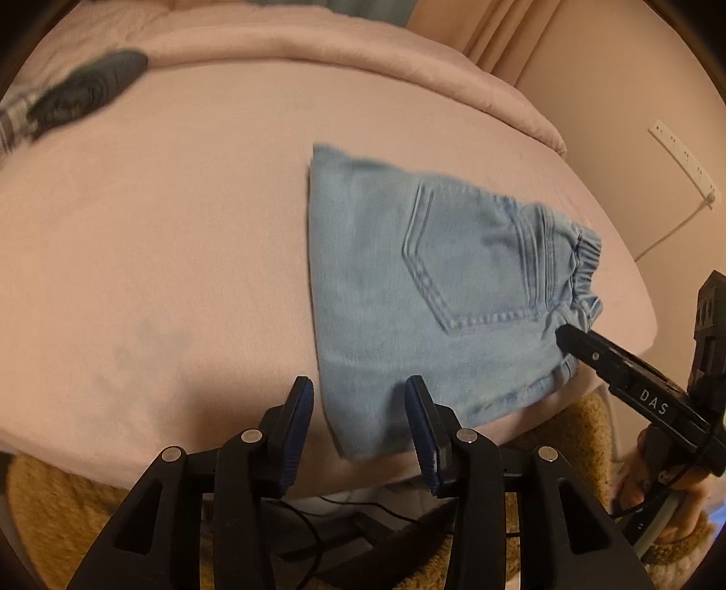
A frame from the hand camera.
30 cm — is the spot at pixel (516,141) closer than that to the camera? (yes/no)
no
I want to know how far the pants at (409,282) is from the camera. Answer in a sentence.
That's 16.5 cm.
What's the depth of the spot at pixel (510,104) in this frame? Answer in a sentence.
I'd estimate 54.4 cm.
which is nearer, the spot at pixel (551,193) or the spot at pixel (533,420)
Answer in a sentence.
I'd say the spot at pixel (533,420).
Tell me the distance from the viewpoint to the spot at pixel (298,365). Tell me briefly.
Approximately 14.6 cm.
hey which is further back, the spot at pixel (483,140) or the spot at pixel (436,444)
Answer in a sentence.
I think the spot at pixel (483,140).
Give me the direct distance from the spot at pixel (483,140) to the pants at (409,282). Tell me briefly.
Just about 43.3 cm.
